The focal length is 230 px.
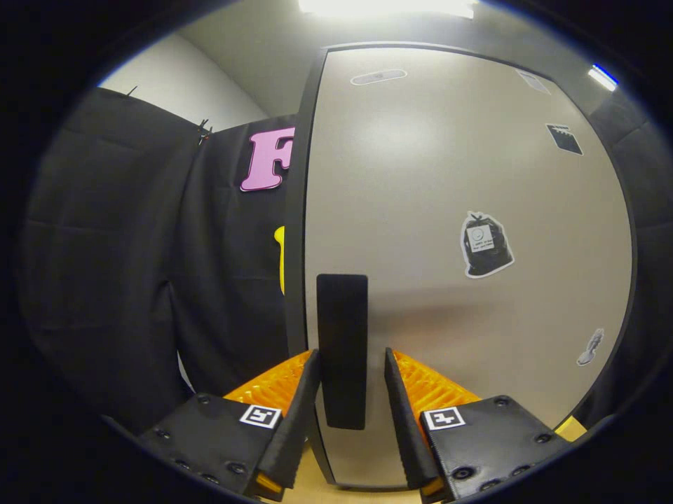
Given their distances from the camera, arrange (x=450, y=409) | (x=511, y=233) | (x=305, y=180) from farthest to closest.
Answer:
1. (x=305, y=180)
2. (x=511, y=233)
3. (x=450, y=409)

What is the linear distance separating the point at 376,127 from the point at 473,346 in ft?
0.730

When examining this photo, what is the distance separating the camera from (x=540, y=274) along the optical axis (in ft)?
0.402

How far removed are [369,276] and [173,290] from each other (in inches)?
42.65

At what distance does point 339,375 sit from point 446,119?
253mm

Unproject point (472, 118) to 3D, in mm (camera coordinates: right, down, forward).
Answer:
(125, -147, 148)

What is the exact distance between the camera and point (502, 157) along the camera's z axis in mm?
138

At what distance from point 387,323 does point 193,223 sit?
104.8 centimetres

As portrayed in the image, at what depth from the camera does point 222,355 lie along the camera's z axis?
85.7 cm

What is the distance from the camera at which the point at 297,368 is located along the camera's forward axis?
4.39 inches

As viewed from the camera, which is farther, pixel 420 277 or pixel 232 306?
pixel 232 306

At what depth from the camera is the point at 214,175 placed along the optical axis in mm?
915

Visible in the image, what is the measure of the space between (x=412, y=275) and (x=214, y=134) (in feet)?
4.423

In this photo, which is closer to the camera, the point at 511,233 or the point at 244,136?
the point at 511,233

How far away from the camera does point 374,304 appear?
155 mm

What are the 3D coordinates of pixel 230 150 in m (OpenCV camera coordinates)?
(-0.533, -0.566, 0.913)

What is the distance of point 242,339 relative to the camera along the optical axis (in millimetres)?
845

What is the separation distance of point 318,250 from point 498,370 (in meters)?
0.183

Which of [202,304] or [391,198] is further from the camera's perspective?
[202,304]

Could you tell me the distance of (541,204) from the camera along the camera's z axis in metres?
0.125

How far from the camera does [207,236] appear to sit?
0.881 m

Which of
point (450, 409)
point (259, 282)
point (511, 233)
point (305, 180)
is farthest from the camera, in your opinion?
point (259, 282)

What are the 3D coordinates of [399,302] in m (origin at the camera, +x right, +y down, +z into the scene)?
(0.044, 0.040, 0.151)
